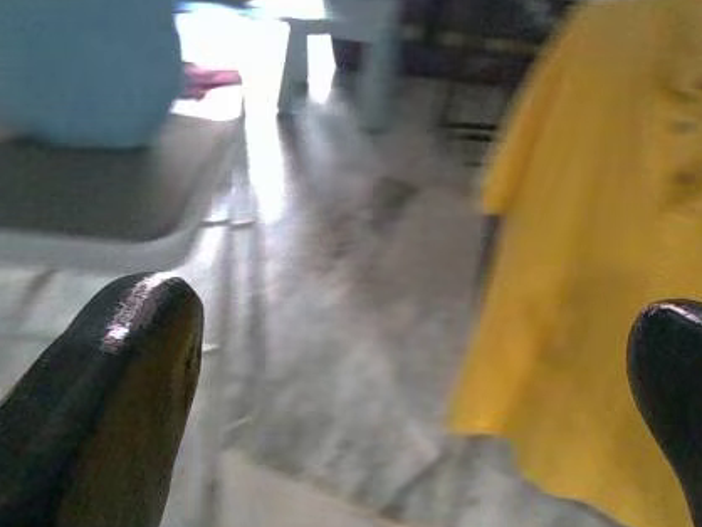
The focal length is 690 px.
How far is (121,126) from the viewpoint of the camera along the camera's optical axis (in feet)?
2.926

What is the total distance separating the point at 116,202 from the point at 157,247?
9.6cm

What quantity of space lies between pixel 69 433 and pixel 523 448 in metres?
0.932

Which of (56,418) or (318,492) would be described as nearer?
(56,418)

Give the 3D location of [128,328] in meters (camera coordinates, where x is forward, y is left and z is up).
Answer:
(0.080, 0.026, -0.007)

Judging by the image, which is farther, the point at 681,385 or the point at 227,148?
the point at 227,148

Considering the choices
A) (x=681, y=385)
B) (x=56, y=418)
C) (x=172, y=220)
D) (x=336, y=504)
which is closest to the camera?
(x=56, y=418)

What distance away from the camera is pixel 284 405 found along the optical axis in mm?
1096

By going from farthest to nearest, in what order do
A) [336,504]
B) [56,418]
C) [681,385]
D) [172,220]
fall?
[336,504]
[172,220]
[681,385]
[56,418]

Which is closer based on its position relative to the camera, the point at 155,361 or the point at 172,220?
the point at 155,361

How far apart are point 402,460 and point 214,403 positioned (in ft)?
0.974

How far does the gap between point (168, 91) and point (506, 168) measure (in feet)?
1.452

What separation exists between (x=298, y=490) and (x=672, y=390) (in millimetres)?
944

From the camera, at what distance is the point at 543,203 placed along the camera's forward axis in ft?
2.454

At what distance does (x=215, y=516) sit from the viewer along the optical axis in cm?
93.7

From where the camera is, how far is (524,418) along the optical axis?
0.907 meters

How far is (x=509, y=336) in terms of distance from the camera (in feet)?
2.832

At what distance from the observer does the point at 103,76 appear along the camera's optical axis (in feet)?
2.856

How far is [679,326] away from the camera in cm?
9.0

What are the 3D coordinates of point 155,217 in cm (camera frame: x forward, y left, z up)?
(81.2, 22.7, 5.4)

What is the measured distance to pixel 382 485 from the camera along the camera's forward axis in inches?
39.07

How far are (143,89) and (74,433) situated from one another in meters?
0.880

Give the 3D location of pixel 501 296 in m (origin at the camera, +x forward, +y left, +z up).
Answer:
(0.845, -0.187, -0.040)
